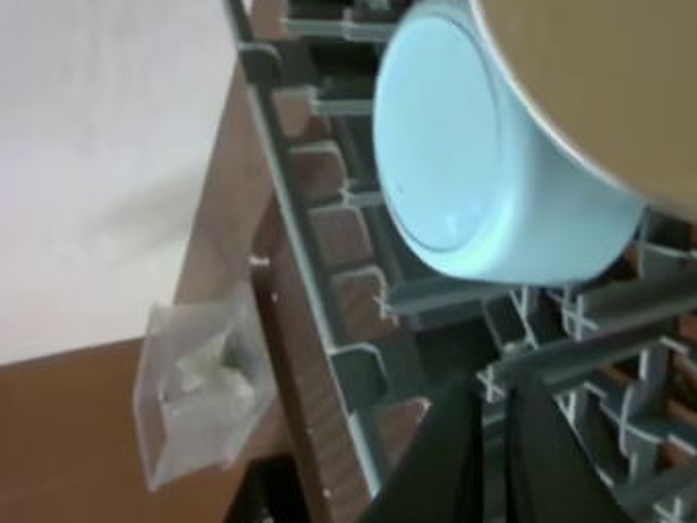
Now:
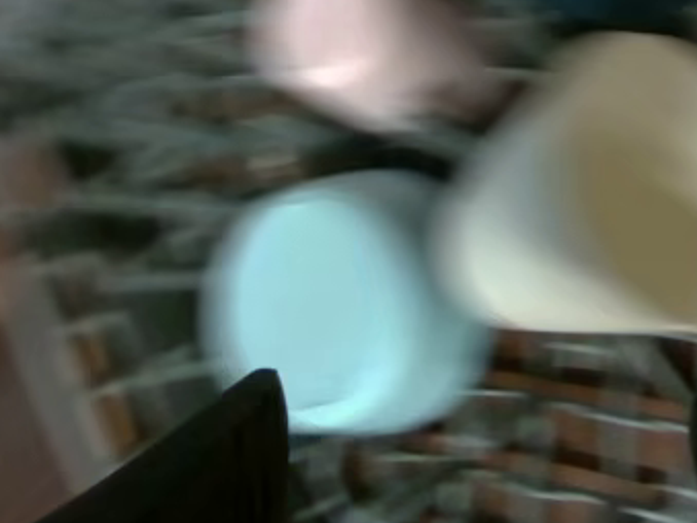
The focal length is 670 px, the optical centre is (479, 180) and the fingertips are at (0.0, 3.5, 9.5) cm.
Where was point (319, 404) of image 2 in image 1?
[448, 250]
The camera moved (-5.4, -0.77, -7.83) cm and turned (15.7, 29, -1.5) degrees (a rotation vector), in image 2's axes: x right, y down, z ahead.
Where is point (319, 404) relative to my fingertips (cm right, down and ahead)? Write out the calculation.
Match in image 1: (448, 250)
Lens distortion: small
With the camera's turn undone = (448, 250) rotated by (-15.7, -29, 1.5) degrees = (39, 476)
Parallax in x = 39 − 319 = -280 px
Pixels from centre = 39 − 479 = -440 px
Depth = (focal length × move right − pixels from centre × move ahead) / parallax = (670 × (-5.4) − (-440) × (-7.83)) / (-280) = (-3618 − 3445.2) / (-280) = -7063.2 / (-280) = 25.2 cm
Right of the camera = (x − centre x) × depth / focal length = (319 − 479) × 25.2 / 670 = -6.0 cm
Down from the camera = (y − centre y) × depth / focal length = (404 − 180) × 25.2 / 670 = 8.4 cm
Offset = (right, down, depth) − fingertips = (-6.0, 8.4, 25.2) − (0.0, 3.5, 9.5) = (-6.0, 4.9, 15.7) cm
Between the fingers? no
